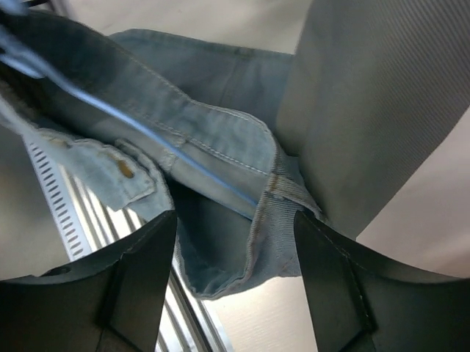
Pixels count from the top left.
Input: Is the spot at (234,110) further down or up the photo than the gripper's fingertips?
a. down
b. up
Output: b
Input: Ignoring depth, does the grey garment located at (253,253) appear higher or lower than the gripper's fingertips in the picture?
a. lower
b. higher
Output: a
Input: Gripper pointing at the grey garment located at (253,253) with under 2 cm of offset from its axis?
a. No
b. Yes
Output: a
